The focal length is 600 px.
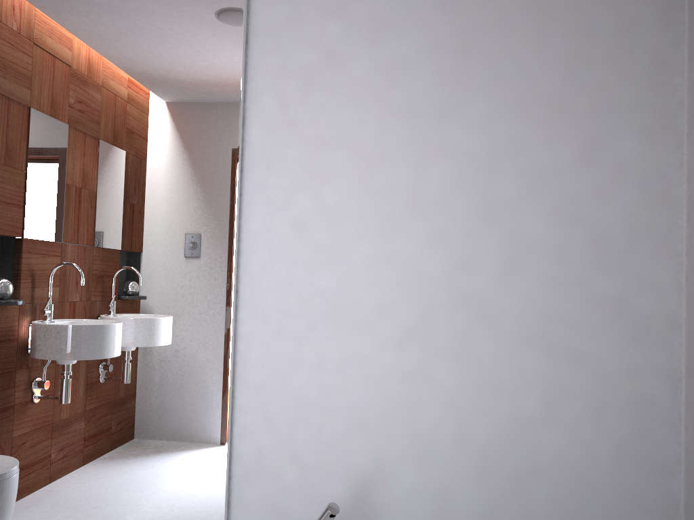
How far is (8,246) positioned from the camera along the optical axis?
1.55 metres

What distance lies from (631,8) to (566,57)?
185 millimetres

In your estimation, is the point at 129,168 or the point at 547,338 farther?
the point at 129,168

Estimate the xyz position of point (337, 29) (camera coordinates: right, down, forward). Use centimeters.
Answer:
(-2, -57, 149)

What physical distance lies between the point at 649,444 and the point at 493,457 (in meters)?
0.35

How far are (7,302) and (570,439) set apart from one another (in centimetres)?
143

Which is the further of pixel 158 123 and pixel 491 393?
pixel 158 123

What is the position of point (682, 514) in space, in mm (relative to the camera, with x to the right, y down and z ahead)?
(752, 571, 1349)

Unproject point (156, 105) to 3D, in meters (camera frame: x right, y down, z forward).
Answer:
(-0.48, -0.39, 1.52)

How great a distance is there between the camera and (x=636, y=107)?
1.40 metres

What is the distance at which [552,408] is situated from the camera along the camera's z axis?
1394mm

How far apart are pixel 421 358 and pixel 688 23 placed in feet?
3.26

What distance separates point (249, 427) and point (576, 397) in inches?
30.7

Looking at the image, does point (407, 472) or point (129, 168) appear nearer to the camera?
point (407, 472)

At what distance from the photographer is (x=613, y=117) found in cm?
141

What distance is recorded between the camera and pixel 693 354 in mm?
1321

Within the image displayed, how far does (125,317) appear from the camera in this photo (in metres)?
1.50

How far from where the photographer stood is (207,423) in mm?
1467

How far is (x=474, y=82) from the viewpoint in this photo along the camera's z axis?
145 cm

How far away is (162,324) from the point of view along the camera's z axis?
149cm

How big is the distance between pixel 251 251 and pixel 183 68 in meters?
0.50
